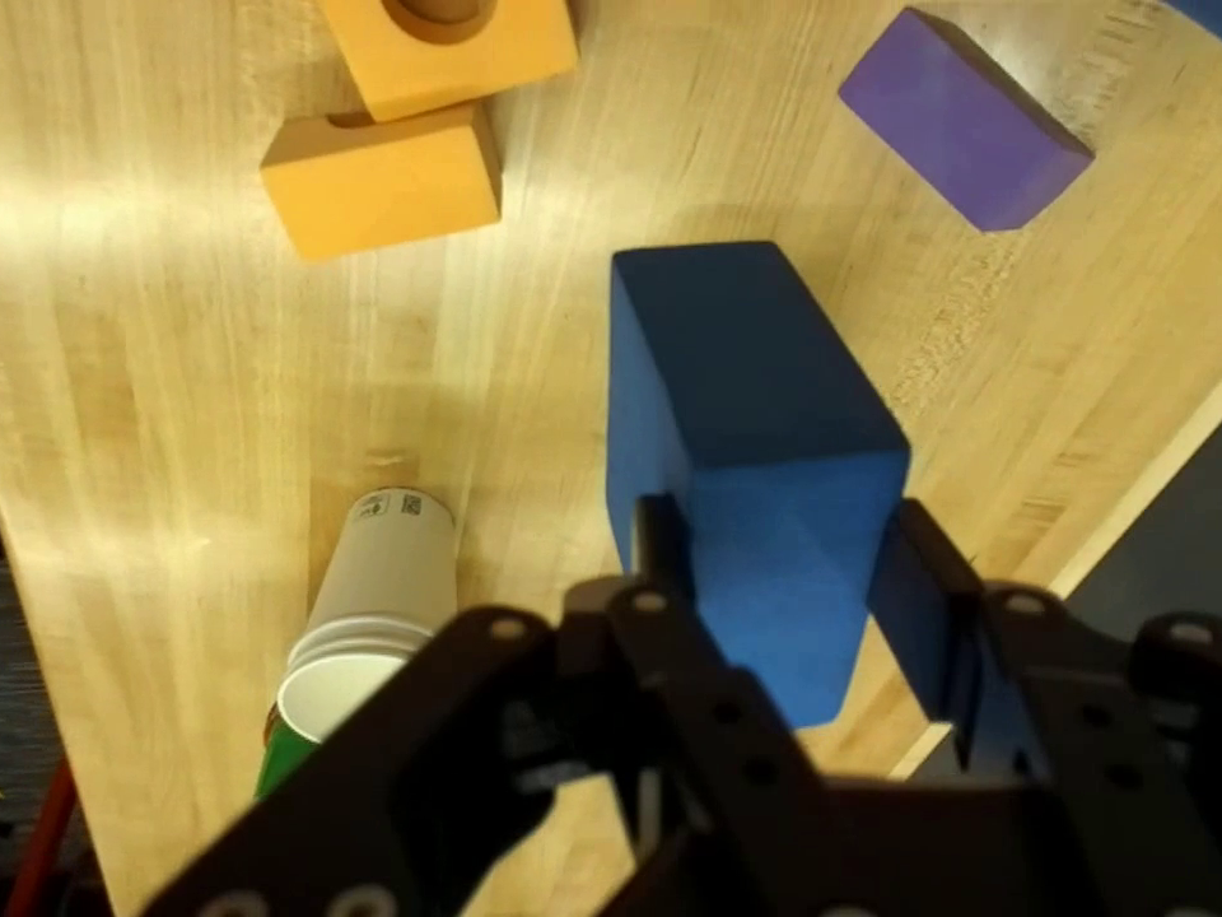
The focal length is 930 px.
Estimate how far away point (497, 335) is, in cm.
41.8
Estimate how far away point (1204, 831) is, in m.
0.078
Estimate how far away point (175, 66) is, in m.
0.331
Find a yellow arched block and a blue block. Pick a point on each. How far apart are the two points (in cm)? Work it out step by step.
Yellow arched block: at (374, 186), depth: about 32.4 cm
Blue block: at (752, 428), depth: about 15.7 cm
Gap across the image: about 13.9 cm
Depth gap = 32.4 - 15.7 = 16.7 cm
Straight-line distance = sqrt(gap across the image^2 + depth gap^2) = sqrt(13.9^2 + 16.7^2) = 21.7 cm
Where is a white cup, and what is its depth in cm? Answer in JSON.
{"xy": [386, 603], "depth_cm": 41.6}
